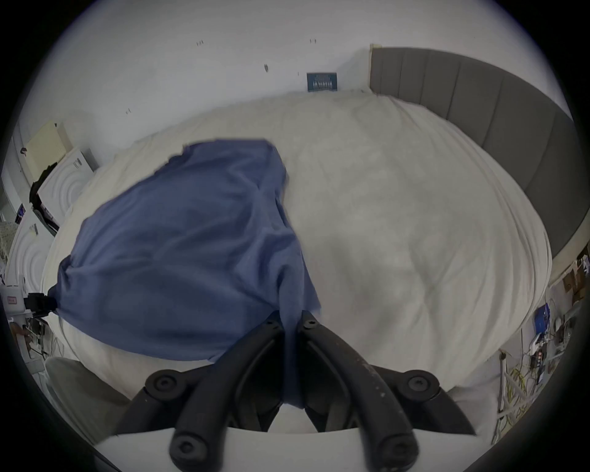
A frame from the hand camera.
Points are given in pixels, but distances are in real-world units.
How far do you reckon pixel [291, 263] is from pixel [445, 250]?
17.1 centimetres.
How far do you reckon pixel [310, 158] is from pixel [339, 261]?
18.1 centimetres.
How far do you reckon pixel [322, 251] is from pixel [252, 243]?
7.0 centimetres.
